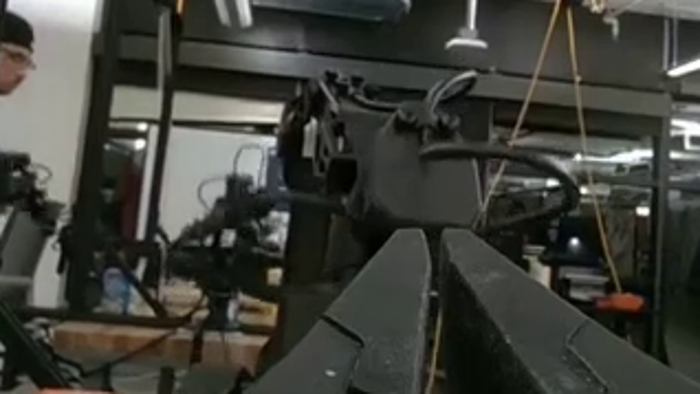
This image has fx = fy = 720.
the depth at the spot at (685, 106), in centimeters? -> About 509.1cm from the camera.
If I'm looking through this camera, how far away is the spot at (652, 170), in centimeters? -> It's about 505.4cm away.
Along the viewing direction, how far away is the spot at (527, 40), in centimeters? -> 509.3cm, roughly.
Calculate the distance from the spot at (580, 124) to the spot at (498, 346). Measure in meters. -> Roughly 5.277m.
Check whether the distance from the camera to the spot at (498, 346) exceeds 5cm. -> Yes
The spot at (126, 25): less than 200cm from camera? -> No
